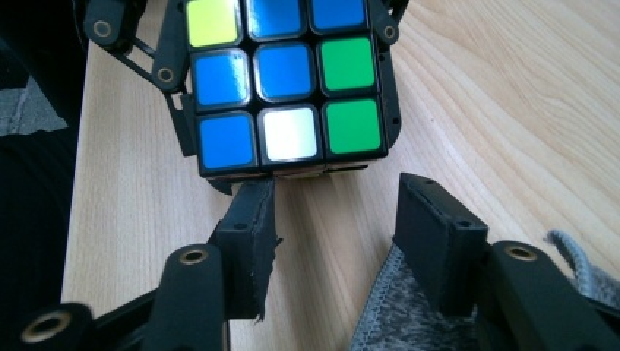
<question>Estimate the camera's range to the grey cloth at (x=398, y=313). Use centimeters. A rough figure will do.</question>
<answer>It's about 12 cm away.</answer>
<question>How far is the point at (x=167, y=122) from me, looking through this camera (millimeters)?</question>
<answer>Around 181 mm.</answer>
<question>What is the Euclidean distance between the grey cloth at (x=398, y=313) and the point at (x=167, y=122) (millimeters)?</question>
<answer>155 mm or so.</answer>
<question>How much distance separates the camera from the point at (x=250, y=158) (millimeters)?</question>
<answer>Close to 90 mm.</answer>
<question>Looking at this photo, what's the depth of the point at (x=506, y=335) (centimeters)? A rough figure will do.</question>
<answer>Around 6 cm.</answer>
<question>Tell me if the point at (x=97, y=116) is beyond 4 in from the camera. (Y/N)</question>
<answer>Y</answer>
